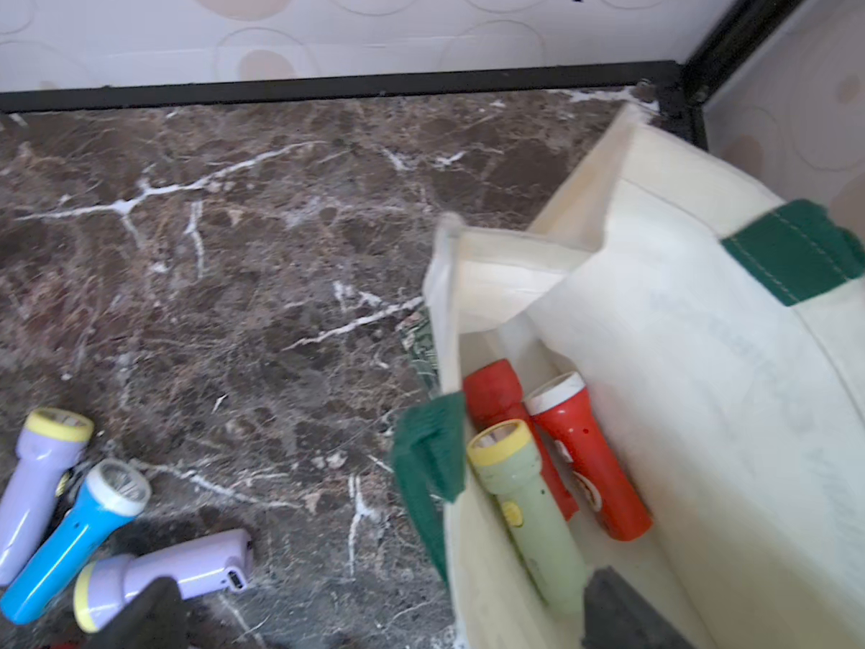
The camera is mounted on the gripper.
Q1. How much further along its pointing direction must the tool tip go to reach the level of the red flashlight at 560,404? [inches]
A1. 9.1

Q2. The blue flashlight at 114,494 within 6 inches of the fingers' ends?
A2. No

Q3. Still short of the lilac flashlight at 57,431 after the jaws advance 20 inches straight ahead?
A3. No

Q4. Which way is the lilac flashlight at 57,431 from the fingertips, left or right, and how far? [inches]
A4. 9.9 to the left

Q5. Is the red flashlight at 560,404 on the gripper's right or left side?
A5. right

